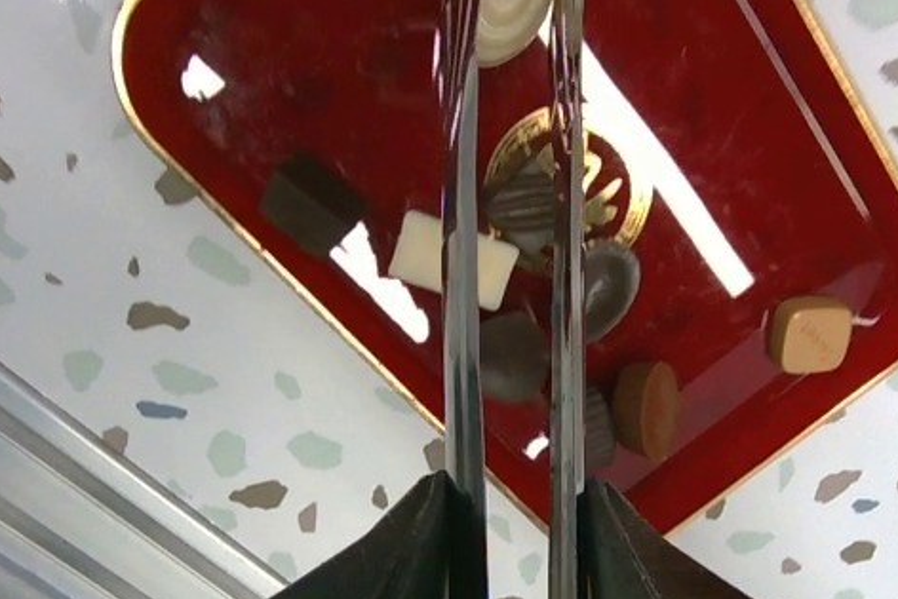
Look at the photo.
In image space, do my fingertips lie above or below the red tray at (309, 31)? below
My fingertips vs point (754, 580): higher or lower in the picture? higher
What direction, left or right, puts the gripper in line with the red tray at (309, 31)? left
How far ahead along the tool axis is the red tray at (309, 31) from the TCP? 13.8 centimeters
